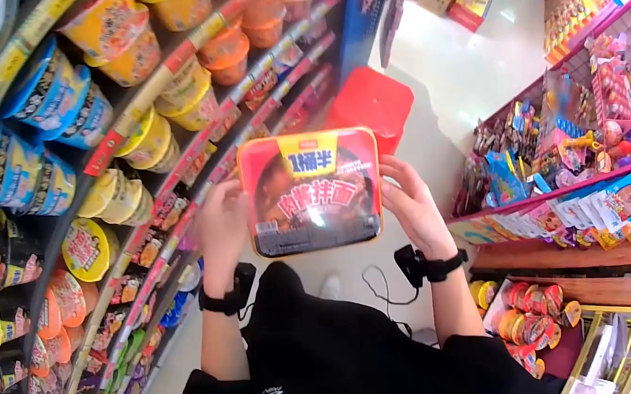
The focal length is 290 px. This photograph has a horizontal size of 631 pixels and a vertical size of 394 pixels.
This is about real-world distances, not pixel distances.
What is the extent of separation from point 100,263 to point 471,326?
738 millimetres

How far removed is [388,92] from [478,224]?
2.224 ft

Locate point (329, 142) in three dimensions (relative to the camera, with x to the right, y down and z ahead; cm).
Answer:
(1.8, -7.6, 39.6)

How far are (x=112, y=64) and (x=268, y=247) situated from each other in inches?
15.32

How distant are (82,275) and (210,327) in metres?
0.43

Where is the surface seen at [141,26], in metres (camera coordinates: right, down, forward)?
(-0.276, -0.260, 0.329)

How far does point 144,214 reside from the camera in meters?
0.60

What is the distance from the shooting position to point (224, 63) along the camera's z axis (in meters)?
0.62

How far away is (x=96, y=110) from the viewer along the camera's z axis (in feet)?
1.15

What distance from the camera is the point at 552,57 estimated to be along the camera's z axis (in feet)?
5.27

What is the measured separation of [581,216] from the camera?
0.53 metres

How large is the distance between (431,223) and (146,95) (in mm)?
513

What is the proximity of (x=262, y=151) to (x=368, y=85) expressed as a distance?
0.81m

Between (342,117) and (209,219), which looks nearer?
(209,219)

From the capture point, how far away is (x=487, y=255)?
1328mm

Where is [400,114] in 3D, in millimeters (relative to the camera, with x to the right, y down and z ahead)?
(341, -336, 1105)

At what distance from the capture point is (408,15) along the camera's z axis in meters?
1.90

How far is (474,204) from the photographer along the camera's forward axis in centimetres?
126.5

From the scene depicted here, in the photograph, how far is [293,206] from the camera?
40.3cm
